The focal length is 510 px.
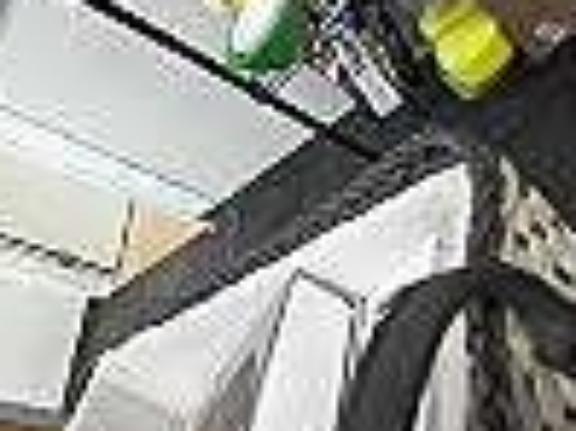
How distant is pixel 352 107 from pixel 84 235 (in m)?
2.126

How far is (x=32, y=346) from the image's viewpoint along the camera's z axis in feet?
9.233

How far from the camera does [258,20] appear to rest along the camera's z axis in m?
0.921

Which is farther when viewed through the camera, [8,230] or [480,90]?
[8,230]

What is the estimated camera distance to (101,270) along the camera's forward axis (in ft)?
10.256

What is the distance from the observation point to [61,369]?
2899 mm

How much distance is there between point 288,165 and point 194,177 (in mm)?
375

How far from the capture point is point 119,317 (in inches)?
112.98

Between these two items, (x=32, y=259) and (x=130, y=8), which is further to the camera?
(x=32, y=259)

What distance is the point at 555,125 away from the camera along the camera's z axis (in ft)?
3.772

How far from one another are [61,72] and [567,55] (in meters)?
1.358

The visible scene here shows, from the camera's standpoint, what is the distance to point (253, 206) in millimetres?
2087

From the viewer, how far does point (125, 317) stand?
2.808 meters

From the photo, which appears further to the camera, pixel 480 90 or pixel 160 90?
pixel 160 90

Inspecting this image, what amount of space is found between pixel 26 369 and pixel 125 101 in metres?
1.933

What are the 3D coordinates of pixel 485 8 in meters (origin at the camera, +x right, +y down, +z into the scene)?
(0.331, -0.346, 0.888)

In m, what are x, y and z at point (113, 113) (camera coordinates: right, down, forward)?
(-0.589, -0.342, 1.695)
